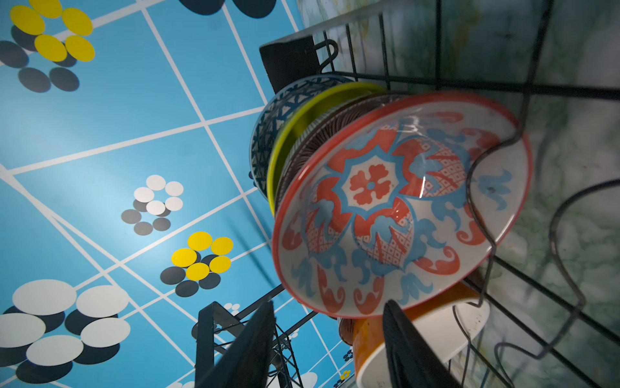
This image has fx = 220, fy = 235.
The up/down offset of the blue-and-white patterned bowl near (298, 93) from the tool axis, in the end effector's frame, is 78 millimeters up.
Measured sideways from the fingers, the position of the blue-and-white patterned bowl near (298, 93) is 16 millimeters to the left.
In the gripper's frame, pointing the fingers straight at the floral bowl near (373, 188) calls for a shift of 32 millimeters to the right and 26 millimeters up.
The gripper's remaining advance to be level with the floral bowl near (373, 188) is 64 millimeters.
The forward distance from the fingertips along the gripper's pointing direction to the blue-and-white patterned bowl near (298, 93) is 84 millimeters.
